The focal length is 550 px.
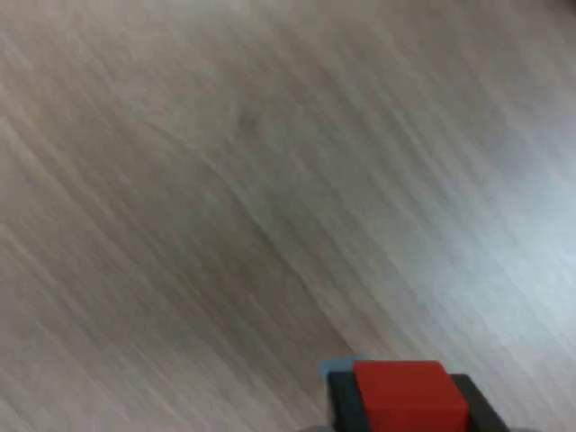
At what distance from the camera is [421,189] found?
17.7cm

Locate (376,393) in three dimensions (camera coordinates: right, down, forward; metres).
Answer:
(0.022, 0.044, 0.139)

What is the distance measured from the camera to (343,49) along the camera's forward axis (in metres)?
0.167

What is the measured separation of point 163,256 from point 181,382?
43 millimetres

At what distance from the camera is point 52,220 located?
167 millimetres

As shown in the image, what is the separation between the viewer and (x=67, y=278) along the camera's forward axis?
171mm

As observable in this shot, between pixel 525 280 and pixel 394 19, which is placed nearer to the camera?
pixel 394 19

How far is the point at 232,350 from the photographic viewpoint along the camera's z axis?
0.181 metres

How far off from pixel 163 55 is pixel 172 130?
0.86 inches

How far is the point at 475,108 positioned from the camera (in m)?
0.175

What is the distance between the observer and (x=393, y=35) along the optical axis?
0.168 m

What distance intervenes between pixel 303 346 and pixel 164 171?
0.073 m

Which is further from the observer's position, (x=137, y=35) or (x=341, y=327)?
(x=341, y=327)

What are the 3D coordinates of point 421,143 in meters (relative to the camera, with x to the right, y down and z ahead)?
(0.043, -0.024, 0.175)

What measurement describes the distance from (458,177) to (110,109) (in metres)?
0.110

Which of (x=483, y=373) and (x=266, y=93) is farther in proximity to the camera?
(x=483, y=373)

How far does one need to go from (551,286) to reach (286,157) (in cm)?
10.1

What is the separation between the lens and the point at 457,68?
0.172 meters

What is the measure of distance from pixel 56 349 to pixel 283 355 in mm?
72

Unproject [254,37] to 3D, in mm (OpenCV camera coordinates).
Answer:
(-10, -53, 163)

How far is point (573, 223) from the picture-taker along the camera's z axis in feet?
0.607
